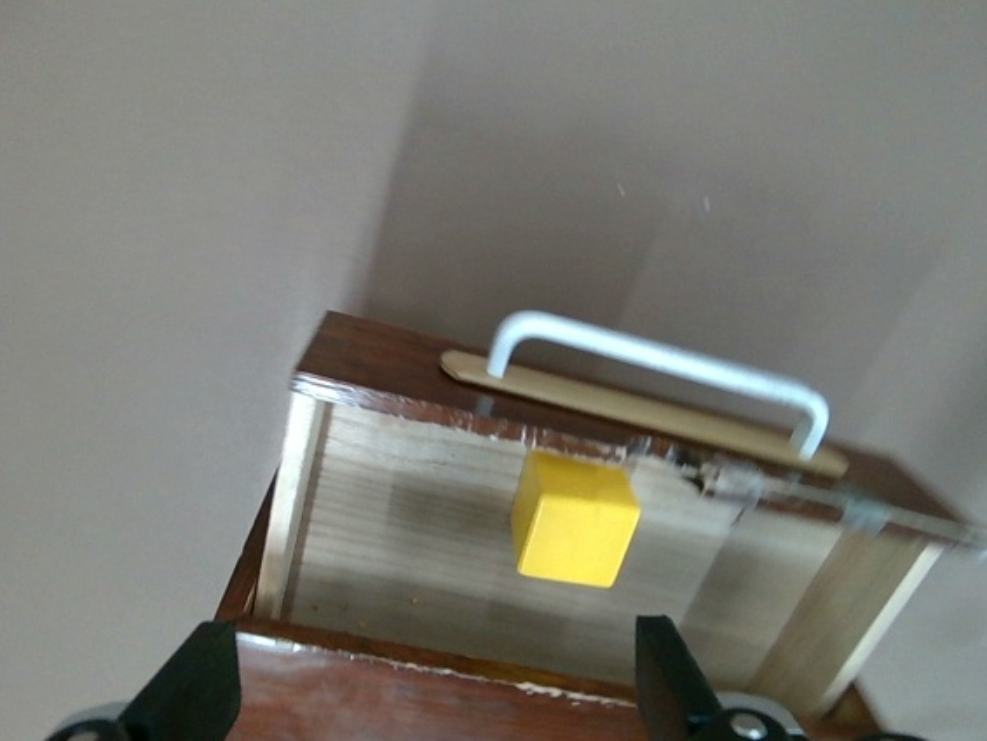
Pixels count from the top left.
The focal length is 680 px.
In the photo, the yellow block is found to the right of the gripper.
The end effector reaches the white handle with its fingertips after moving 11.9 centimeters to the right, 4.7 centimeters up and 15.0 centimeters forward.
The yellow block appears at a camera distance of 31.5 centimeters.
